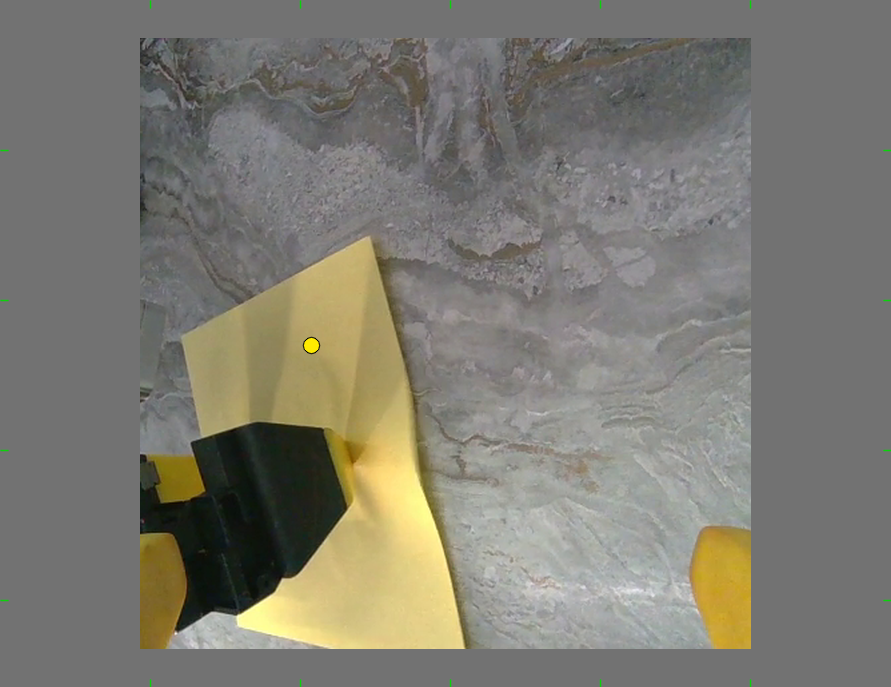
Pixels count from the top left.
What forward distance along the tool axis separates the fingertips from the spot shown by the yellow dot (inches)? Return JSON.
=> {"result_in": 6.9}
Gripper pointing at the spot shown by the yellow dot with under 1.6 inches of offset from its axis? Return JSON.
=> {"result": false}
